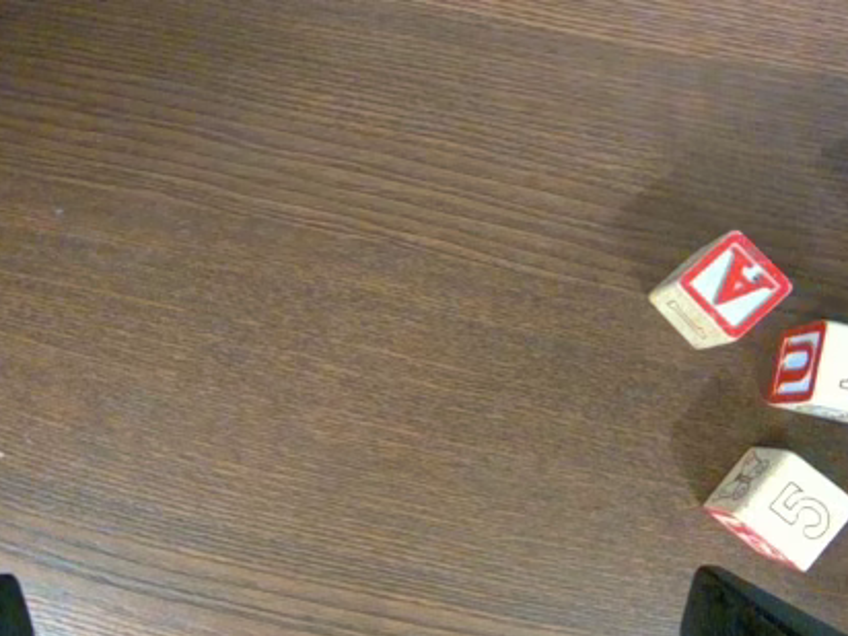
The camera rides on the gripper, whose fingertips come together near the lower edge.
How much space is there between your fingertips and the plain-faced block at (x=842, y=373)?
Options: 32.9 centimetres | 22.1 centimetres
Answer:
22.1 centimetres
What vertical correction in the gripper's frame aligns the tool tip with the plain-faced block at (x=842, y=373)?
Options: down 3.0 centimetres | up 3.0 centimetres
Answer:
down 3.0 centimetres
